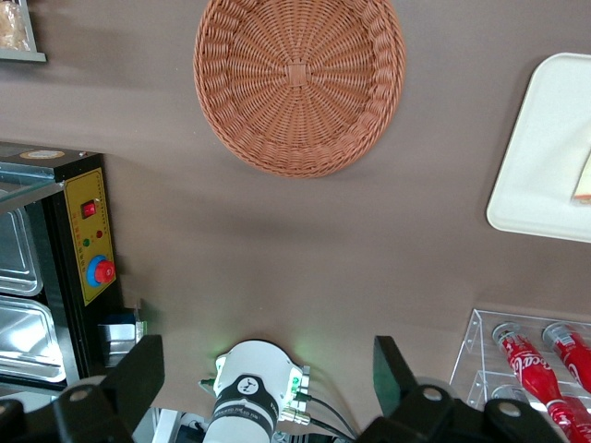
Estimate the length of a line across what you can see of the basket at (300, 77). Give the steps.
True size ≈ 29.0 cm
Edges: (197, 89), (401, 89)
Apparent size = 401 − 197 = 204 px
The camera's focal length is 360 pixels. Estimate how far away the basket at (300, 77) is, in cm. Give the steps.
Depth = focal length × true size ÷ apparent size = 360 × 29.0 ÷ 204 = 51.2 cm
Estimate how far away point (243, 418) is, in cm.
58.3
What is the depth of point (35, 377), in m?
0.728
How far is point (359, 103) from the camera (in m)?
0.542
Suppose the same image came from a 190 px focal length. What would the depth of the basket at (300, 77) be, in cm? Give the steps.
Depth = focal length × true size ÷ apparent size = 190 × 29.0 ÷ 204 = 27.0 cm
